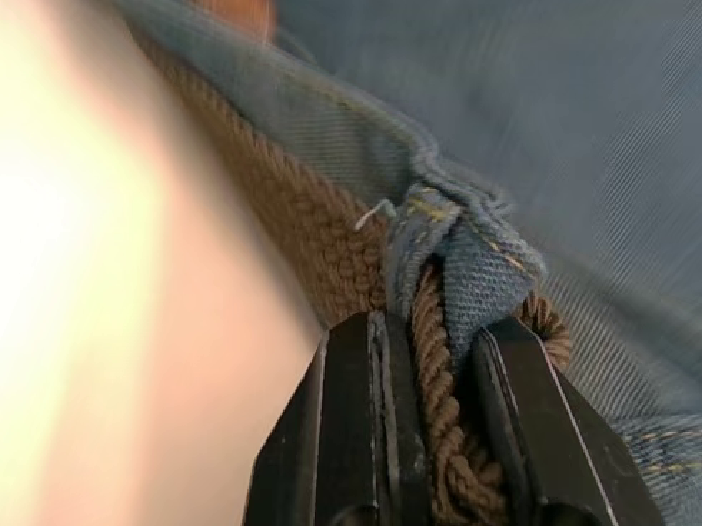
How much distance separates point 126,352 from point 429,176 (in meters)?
0.09

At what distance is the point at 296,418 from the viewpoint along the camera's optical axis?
0.207ft

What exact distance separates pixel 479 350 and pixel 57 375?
115 mm

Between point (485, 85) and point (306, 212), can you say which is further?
point (485, 85)

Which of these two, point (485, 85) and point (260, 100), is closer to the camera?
point (260, 100)

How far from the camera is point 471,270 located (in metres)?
0.08

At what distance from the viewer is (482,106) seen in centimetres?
16.7

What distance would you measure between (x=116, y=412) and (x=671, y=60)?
19.6 cm

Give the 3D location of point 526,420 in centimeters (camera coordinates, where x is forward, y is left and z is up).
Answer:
(6.2, -2.0, -1.8)

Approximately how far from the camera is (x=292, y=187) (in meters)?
0.11

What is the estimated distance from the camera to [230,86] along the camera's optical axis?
137mm

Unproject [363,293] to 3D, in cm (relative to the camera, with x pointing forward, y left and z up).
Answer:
(9.4, -0.2, -0.5)

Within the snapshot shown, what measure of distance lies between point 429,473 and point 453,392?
15 mm

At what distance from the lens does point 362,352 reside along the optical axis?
69mm

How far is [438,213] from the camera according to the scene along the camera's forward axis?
0.268 feet

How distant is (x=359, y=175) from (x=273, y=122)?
0.03 meters

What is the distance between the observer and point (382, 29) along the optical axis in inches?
6.84

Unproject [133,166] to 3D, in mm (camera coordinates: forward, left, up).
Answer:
(169, 64, 29)

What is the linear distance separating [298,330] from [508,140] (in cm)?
8.3

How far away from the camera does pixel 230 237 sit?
151 mm

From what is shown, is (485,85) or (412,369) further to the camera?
(485,85)

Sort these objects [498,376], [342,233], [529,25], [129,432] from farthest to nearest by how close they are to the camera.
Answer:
[529,25] → [129,432] → [342,233] → [498,376]

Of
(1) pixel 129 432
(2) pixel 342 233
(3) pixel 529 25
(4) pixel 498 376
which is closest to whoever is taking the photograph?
(4) pixel 498 376
